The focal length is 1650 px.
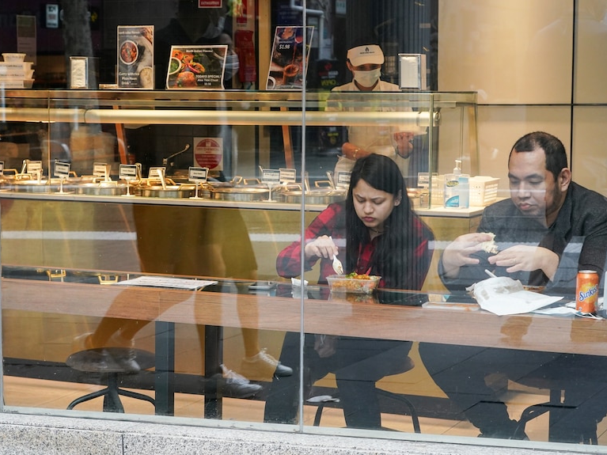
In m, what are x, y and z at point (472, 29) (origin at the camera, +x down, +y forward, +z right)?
(-1.01, 8.45, 0.86)

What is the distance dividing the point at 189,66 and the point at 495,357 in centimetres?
310

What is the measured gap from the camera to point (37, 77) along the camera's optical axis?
8503mm

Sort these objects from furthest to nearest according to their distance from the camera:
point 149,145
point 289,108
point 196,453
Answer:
point 149,145 → point 289,108 → point 196,453

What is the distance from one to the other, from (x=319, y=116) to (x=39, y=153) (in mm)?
2320

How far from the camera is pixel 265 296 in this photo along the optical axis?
6567 millimetres

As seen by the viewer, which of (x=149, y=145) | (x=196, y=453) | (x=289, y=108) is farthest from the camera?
(x=149, y=145)

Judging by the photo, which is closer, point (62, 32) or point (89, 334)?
point (89, 334)

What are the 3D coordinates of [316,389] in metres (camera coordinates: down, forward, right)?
(0.62, 6.36, 0.05)

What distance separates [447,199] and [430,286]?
39.7 inches

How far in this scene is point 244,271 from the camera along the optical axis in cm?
740

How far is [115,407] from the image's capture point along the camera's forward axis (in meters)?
6.64

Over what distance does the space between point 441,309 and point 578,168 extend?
1.74 m

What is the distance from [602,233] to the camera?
6601 millimetres

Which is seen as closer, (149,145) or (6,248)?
(6,248)

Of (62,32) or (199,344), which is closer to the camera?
(199,344)

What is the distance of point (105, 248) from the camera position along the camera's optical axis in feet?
28.0

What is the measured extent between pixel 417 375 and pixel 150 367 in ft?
4.07

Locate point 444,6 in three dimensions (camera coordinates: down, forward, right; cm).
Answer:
(-111, 830, 71)

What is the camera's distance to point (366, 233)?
22.5 ft

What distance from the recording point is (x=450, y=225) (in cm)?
735

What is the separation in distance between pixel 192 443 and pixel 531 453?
1.26 m

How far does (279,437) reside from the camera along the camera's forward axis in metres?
6.15
